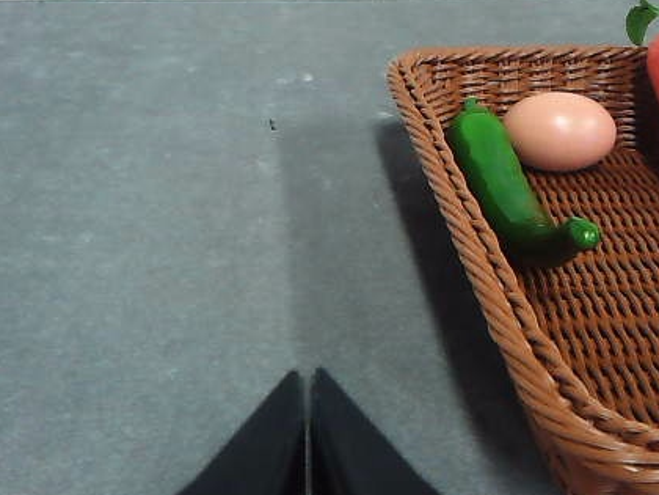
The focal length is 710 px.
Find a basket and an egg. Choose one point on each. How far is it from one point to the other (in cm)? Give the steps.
Basket: at (650, 351), depth ≈ 28.6 cm
Egg: at (564, 131), depth ≈ 38.0 cm
Difference across the image ≈ 9.9 cm
Depth difference = 38.0 - 28.6 = 9.4 cm
Straight-line distance = √(difference across the image² + depth difference²) = √(9.9² + 9.4²) = 13.7 cm
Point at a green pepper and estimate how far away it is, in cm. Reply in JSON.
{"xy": [532, 239], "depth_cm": 30.1}
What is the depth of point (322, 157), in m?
0.438
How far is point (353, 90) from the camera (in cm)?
52.5
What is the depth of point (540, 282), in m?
0.320
